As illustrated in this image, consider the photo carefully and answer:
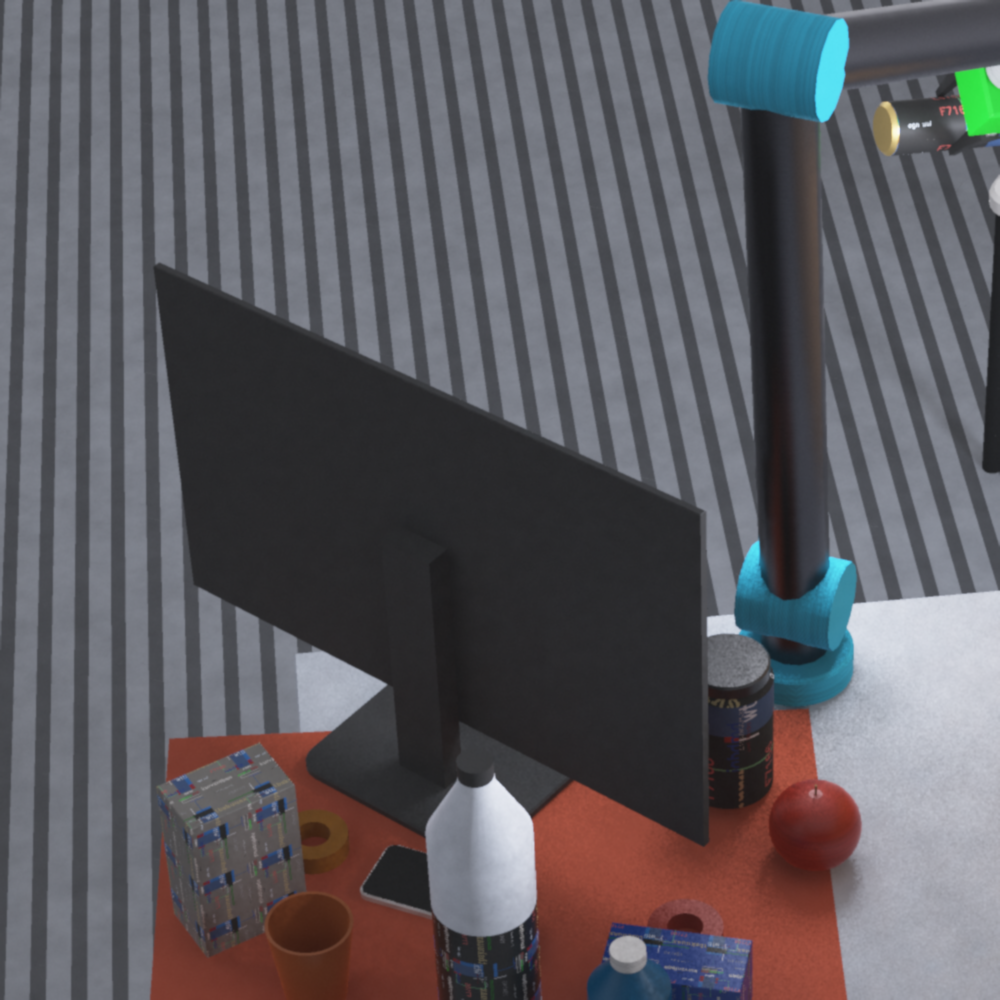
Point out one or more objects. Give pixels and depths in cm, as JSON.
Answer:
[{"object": "monitor", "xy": [442, 571], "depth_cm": 313.4}, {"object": "box", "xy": [695, 961], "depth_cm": 301.7}]

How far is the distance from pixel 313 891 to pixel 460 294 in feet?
7.87

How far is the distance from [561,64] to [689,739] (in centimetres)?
297.5

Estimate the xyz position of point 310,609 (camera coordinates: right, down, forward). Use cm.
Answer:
(-17.6, 10.2, 331.7)

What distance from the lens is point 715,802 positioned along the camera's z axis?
324.8 centimetres

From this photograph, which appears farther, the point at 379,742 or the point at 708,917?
the point at 379,742

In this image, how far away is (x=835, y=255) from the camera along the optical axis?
213.48 inches

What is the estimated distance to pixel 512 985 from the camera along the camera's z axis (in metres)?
2.98

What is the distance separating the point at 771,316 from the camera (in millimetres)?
3066

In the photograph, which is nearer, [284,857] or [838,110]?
[284,857]

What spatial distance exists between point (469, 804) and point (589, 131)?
116.84 inches

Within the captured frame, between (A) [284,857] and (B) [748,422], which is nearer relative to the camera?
(A) [284,857]

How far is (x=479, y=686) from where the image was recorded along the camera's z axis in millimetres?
3208

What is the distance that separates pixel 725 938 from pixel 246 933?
43.0 cm

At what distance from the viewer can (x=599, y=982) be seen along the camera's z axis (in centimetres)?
294.4

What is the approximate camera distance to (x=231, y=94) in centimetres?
585.0

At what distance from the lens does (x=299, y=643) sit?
4779mm

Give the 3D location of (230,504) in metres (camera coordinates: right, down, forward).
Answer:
(-0.250, 0.004, 3.311)
